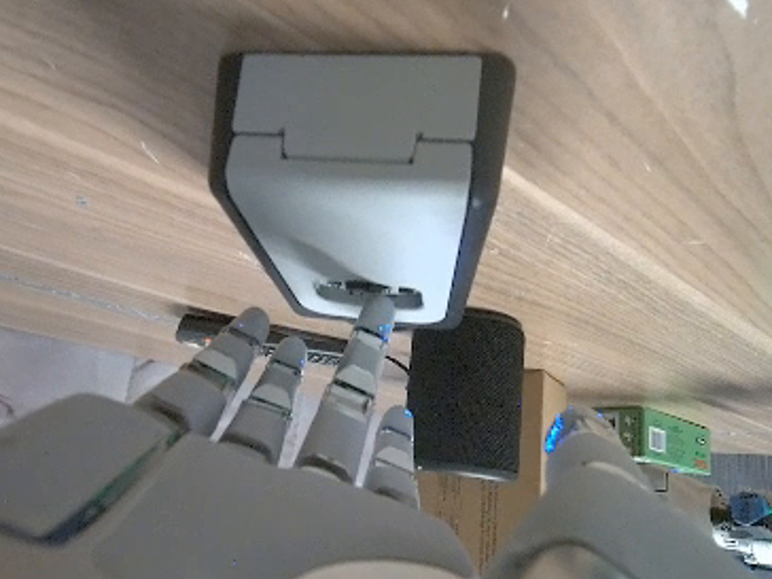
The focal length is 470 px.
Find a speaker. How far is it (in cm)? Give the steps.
Location: (463, 395)
Edges: (408, 391), (520, 395)
Apparent size = √((520 - 408)² + (395 - 391)²) = 112 px
True size ≈ 7.4 cm
Distance from the camera = focal length · true size / apparent size = 470 · 7.4 / 112 = 31.1 cm
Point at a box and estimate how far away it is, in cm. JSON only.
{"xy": [667, 440], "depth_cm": 55.5}
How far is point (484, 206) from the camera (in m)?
0.13
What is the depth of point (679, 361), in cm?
36.4
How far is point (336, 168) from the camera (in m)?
0.13
